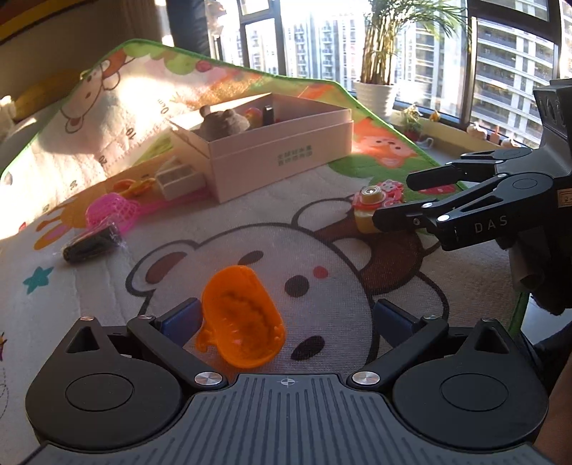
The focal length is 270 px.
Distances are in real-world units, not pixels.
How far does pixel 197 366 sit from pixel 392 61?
2038mm

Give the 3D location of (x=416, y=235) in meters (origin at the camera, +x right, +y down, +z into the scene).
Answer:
(0.116, -0.001, 0.221)

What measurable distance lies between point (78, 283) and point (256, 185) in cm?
21.5

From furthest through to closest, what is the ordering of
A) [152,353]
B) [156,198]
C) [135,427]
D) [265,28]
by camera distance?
[265,28]
[156,198]
[152,353]
[135,427]

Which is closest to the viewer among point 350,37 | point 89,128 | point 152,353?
point 152,353

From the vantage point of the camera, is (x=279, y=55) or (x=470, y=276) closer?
(x=470, y=276)

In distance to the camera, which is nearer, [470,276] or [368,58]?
[470,276]

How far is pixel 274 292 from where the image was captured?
0.185m

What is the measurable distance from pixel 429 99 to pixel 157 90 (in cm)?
197.9

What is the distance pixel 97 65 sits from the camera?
0.468 metres

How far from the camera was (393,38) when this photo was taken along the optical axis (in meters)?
1.353

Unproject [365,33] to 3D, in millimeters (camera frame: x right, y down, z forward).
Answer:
(554, -1424, 1423)

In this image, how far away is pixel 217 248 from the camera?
225 mm

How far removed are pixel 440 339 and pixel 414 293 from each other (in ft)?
0.346

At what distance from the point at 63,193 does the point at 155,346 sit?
2.221ft

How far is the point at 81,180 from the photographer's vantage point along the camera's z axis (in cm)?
50.5

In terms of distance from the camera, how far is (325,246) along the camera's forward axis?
218 mm

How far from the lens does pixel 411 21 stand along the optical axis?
1.249m

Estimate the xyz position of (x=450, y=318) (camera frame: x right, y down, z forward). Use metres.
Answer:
(0.113, 0.057, 0.152)

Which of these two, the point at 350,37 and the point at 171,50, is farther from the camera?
the point at 350,37

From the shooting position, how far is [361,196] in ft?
0.715

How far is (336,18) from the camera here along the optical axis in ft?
6.198

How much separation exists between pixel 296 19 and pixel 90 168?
270.4 centimetres
